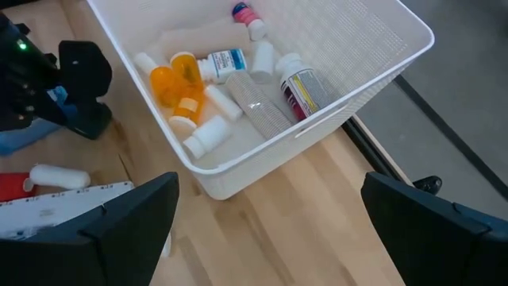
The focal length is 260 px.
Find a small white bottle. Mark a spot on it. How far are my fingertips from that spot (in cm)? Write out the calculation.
Where the fingertips would meet: at (277, 187), depth: about 10.9 cm
Small white bottle: at (226, 62), depth: about 45.5 cm
Forward = object depth - fingertip depth = 45.5 - 10.9 = 34.6 cm
Right of the fingertips: about -5.6 cm
Down from the fingertips: about -16.0 cm
Total distance = sqrt(forward^2 + right^2 + down^2) = sqrt(34.6^2 + (-5.6)^2 + (-16.0)^2) = 38.5 cm
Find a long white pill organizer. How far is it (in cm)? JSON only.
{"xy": [37, 213], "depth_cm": 34.2}
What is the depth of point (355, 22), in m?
0.351
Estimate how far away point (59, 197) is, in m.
0.353
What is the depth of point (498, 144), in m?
1.576
